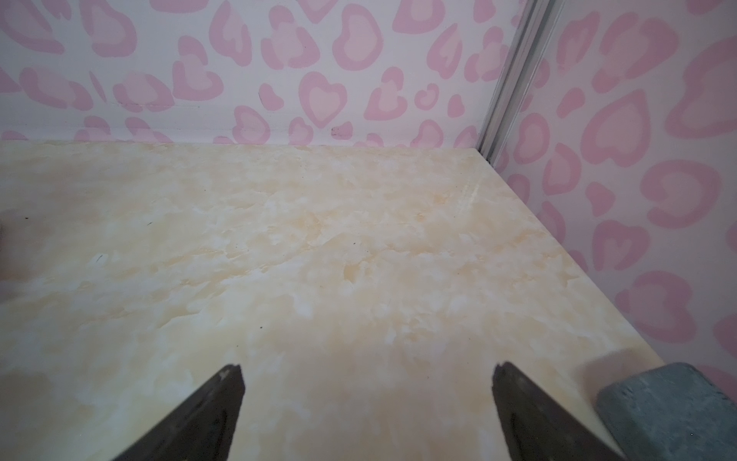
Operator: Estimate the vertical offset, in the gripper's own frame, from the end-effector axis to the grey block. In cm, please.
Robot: About 6.7 cm down.
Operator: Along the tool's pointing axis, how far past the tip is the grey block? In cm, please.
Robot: 2.7 cm ahead.
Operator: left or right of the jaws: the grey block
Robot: From what I can see, right.
